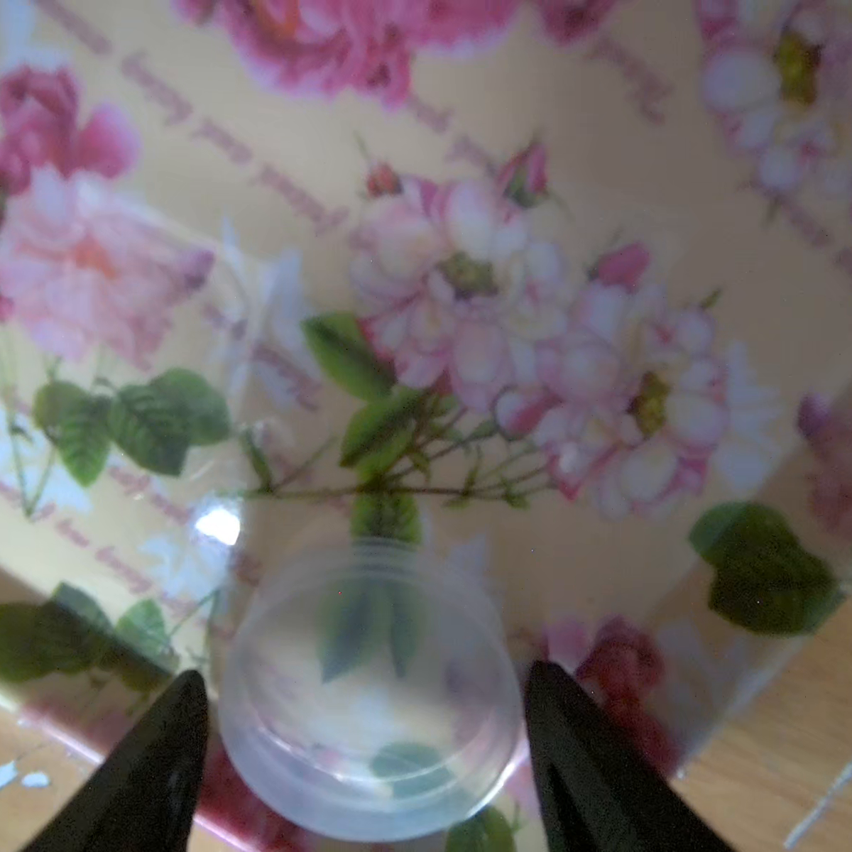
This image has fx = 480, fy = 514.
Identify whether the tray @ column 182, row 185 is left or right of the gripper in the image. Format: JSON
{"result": "left"}
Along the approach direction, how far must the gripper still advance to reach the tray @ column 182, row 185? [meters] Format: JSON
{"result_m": 0.023}
